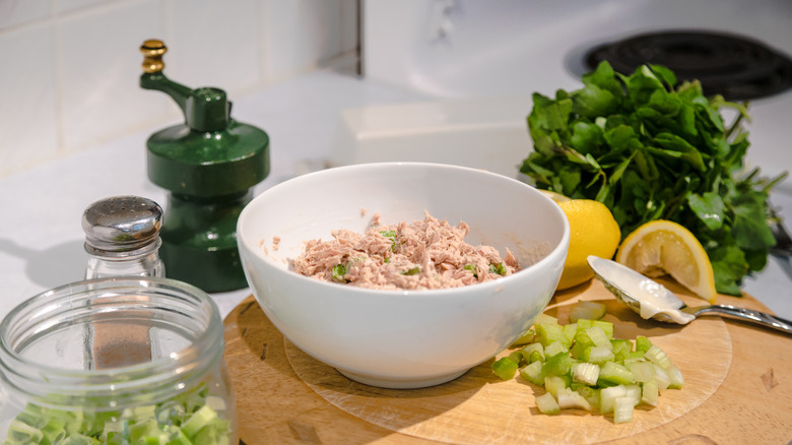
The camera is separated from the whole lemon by 71.4 cm.
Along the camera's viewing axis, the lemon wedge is 72.8 cm out.
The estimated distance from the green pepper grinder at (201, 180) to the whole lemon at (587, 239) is 22.7 cm.
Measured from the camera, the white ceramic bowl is 57.1 cm away.
